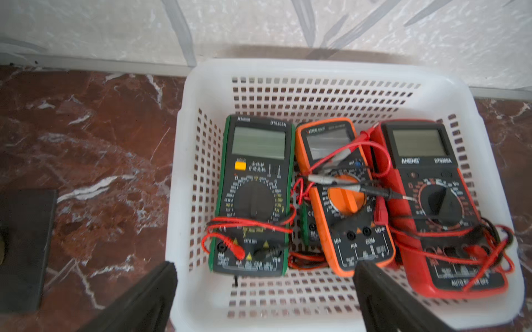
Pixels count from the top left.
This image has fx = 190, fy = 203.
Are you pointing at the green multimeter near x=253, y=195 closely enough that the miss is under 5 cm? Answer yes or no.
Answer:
yes
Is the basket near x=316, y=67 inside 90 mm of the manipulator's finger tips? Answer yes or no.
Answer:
no
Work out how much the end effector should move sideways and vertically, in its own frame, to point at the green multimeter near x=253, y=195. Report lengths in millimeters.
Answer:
left by 13 and down by 31
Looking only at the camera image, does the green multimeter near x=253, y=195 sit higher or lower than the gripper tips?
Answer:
higher
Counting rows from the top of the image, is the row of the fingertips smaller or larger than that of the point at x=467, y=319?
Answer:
smaller
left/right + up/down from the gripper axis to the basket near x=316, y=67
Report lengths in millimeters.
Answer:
right by 63 and up by 85
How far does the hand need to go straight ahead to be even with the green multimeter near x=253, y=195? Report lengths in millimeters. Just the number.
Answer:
105
